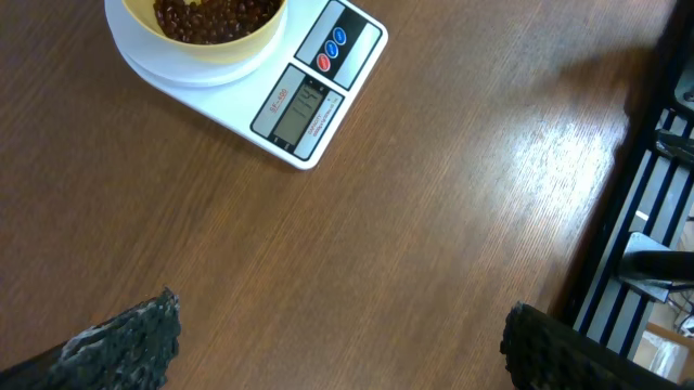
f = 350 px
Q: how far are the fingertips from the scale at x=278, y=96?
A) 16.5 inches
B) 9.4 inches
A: B
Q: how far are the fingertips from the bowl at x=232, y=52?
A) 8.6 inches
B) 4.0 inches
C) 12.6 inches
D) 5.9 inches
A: A
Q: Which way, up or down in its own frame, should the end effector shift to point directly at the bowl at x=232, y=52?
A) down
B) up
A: B
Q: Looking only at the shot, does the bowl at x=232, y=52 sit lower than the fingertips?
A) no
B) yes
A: A
